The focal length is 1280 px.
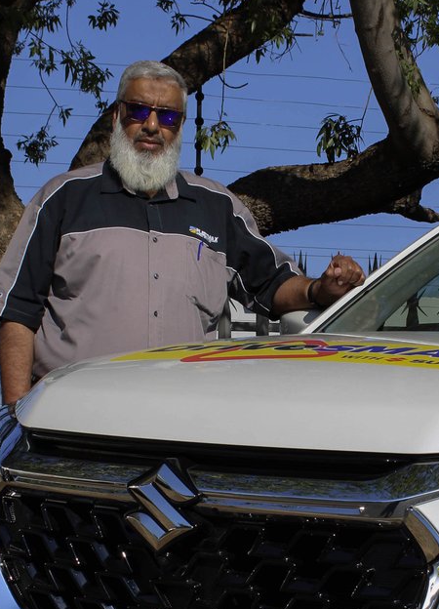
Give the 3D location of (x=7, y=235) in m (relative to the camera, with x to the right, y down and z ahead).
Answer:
(-1.29, -0.41, 7.95)

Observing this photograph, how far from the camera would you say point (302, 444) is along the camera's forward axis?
2226 millimetres

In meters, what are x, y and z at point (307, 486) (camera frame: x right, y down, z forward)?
(0.15, 0.32, 2.22)

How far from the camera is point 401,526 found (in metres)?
2.10

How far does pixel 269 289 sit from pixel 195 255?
312mm

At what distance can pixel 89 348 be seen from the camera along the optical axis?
13.3 ft

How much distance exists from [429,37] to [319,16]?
38.5 inches

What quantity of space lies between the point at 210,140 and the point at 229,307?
292cm

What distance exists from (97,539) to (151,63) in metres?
2.21

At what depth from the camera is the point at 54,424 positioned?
2631 mm

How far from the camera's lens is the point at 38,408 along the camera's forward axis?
2717 mm

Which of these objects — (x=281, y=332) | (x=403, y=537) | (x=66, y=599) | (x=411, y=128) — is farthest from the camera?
(x=411, y=128)

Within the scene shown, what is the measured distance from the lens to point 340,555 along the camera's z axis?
2.18m

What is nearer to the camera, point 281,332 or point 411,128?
point 281,332

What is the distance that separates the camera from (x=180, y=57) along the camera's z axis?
843 cm

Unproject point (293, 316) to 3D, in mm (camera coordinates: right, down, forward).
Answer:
(218, 36, 3796)

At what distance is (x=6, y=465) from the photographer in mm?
2690

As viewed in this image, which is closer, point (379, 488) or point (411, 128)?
point (379, 488)

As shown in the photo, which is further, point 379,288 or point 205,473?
point 379,288

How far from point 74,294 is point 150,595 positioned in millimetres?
1832

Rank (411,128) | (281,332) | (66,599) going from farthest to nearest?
(411,128) → (281,332) → (66,599)

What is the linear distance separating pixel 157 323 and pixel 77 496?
163cm

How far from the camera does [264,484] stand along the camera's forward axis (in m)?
2.26
